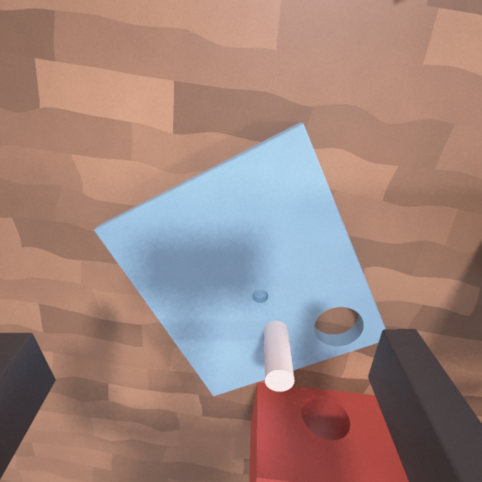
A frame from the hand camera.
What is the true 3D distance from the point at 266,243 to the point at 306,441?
4 in
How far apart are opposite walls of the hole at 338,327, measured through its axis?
1 in
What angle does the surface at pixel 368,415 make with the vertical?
0 deg
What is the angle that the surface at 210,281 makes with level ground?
0 deg
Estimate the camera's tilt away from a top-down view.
24 deg
